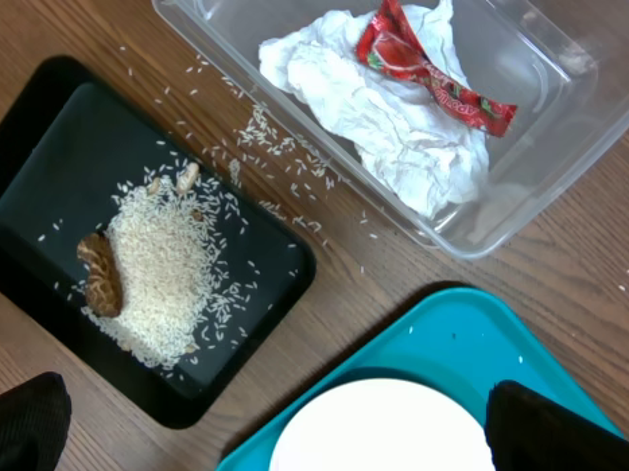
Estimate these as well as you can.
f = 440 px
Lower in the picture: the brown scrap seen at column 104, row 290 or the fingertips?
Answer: the fingertips
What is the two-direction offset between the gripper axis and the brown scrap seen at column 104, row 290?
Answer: 144 mm to the left, 118 mm down
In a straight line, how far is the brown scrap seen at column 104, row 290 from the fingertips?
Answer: ~298 mm
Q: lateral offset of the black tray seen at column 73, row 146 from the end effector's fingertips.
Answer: 178 mm to the left
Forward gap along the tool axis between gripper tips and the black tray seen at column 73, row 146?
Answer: ~301 mm
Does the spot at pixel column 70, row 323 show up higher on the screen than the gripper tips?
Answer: yes
